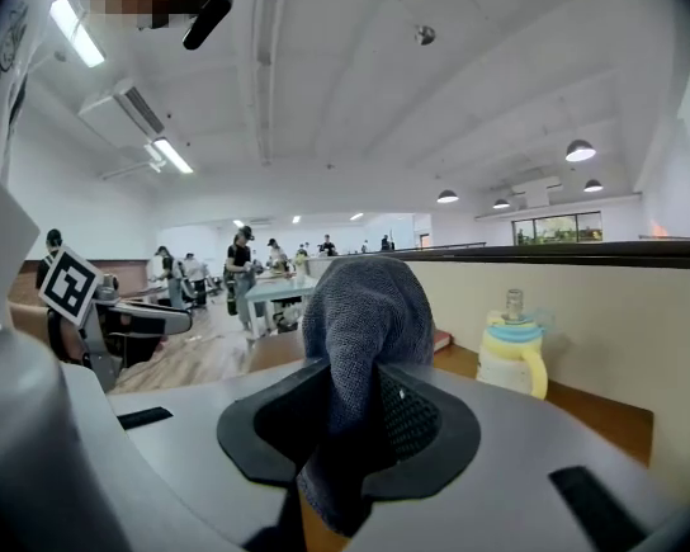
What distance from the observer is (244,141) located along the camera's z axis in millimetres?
2905

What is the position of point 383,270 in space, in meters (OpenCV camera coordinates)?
(0.023, -0.003, 0.114)

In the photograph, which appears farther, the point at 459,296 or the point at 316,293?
the point at 459,296

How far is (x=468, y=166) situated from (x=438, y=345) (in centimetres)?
561.5

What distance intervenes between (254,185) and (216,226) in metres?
1.590

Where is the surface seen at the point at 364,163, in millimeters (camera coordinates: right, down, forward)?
(482, -2851, 4353)

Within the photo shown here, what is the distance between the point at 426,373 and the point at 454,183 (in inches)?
255.82

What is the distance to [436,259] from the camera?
1.897 feet

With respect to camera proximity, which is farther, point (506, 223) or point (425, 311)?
point (506, 223)

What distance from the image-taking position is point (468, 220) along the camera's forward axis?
4995 mm

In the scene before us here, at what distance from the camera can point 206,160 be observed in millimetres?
3126

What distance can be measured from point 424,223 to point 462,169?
1895 millimetres

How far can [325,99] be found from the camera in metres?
2.312

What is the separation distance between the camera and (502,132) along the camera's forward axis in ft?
8.392

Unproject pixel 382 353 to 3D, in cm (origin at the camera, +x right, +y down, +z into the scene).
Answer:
(2.0, 4.3, 10.2)

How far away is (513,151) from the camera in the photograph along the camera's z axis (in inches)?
119.32

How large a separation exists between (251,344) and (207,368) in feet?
2.173

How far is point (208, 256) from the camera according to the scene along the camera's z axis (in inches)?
175.35

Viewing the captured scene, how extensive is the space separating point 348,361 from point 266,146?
4323mm

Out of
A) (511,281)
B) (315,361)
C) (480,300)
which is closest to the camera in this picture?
(315,361)

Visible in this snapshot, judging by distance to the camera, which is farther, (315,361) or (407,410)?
(315,361)

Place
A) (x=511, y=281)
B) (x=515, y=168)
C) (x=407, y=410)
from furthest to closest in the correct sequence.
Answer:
(x=515, y=168) > (x=511, y=281) > (x=407, y=410)

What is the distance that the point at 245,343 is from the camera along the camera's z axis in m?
2.374
